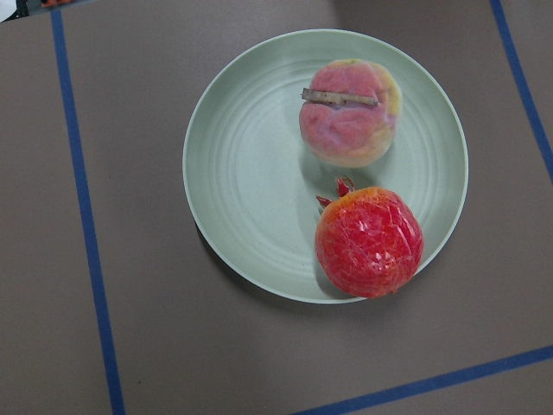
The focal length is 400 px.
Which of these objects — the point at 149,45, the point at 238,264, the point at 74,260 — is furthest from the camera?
the point at 149,45

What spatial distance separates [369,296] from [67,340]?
0.247 meters

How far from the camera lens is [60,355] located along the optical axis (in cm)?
32.6

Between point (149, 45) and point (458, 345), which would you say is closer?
point (458, 345)

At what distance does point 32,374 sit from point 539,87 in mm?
506

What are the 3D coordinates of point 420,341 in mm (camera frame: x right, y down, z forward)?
(119, 112, 329)

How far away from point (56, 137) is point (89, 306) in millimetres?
151

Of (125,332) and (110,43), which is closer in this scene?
(125,332)

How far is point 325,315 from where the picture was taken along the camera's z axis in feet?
1.091

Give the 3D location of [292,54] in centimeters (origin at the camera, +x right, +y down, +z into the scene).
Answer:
(1.4, -13.2, 34.7)

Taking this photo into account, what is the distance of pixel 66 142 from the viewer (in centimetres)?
35.4

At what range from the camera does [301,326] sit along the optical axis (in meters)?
0.331

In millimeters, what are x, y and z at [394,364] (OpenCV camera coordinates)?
(96, 130, 326)

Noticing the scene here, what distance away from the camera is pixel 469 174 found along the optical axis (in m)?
0.350

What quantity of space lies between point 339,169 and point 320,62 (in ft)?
0.321

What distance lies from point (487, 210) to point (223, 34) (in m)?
0.286

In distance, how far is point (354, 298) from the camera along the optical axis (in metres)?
0.304

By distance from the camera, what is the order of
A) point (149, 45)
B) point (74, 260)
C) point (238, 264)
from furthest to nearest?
point (149, 45)
point (74, 260)
point (238, 264)

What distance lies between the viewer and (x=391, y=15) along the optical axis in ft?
1.228

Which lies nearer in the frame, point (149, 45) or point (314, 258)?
point (314, 258)

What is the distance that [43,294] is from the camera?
1.094ft

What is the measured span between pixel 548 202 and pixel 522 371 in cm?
14.5

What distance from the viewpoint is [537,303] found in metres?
0.334
